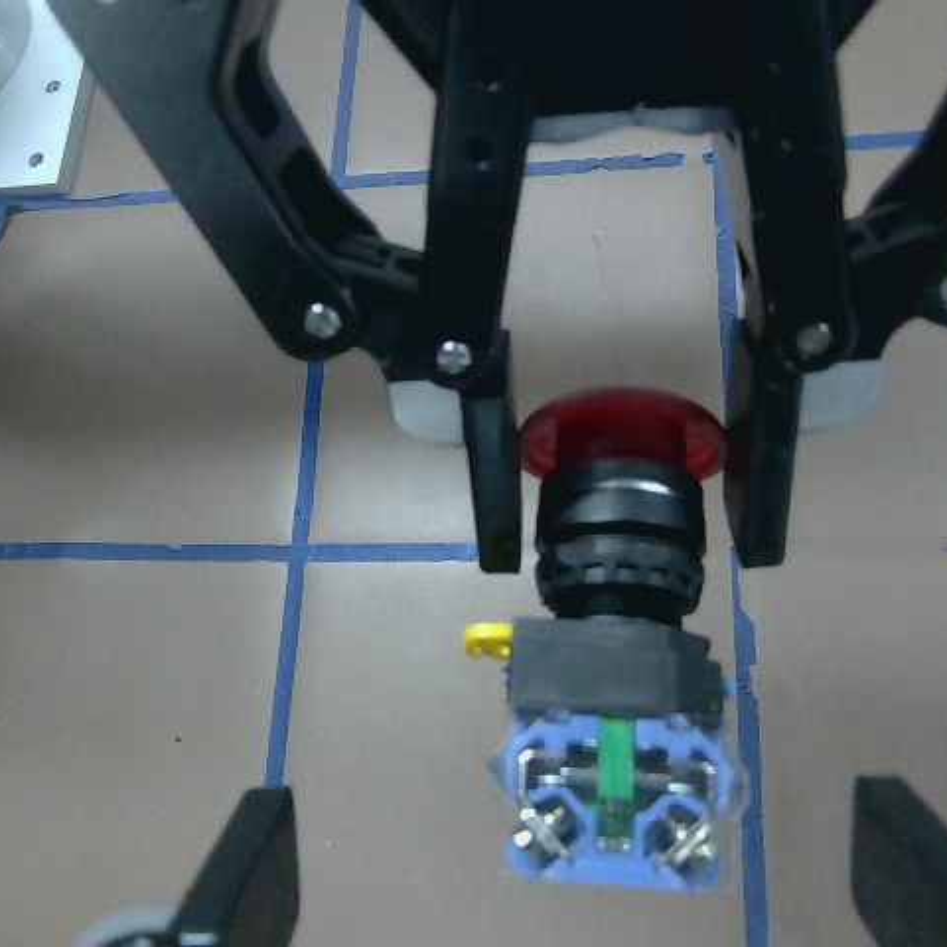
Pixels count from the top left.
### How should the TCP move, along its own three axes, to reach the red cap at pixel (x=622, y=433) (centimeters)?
right: 1.0, then up: 6.4, then forward: 0.9

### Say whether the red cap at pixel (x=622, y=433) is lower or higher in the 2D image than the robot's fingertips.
higher

